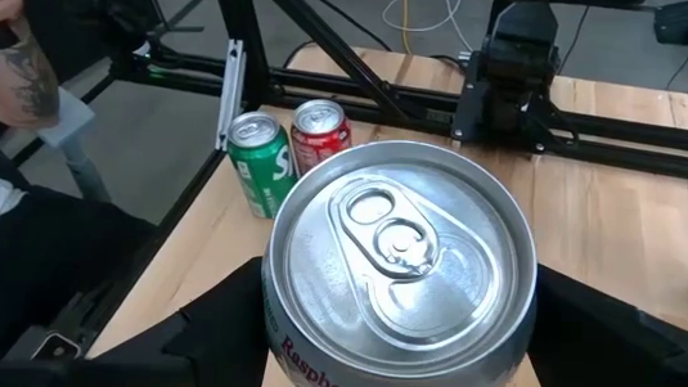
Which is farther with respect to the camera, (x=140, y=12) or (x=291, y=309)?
(x=140, y=12)

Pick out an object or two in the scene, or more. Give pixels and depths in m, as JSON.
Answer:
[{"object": "silver-topped canned beverage", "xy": [398, 250], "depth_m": 0.084}]

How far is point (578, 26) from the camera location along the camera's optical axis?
218.5 centimetres

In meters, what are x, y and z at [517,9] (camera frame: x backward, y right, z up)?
(-0.465, 0.197, 0.208)

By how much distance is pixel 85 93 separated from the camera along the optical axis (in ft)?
7.141

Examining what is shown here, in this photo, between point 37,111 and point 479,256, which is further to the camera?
point 37,111

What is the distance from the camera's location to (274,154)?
0.442 metres

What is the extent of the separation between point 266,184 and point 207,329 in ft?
1.320

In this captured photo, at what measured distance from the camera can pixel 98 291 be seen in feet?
1.501

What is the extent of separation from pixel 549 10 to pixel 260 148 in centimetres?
35.3

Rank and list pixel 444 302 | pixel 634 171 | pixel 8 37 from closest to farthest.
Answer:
1. pixel 444 302
2. pixel 634 171
3. pixel 8 37

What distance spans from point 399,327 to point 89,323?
18.23 inches

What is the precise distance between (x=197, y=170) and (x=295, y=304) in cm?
53.7

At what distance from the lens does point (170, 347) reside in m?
0.062

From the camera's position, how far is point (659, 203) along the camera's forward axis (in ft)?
1.597

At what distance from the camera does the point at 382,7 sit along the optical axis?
261.2 centimetres

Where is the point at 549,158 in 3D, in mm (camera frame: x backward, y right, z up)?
(-547, 277, 46)

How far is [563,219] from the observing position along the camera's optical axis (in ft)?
1.587
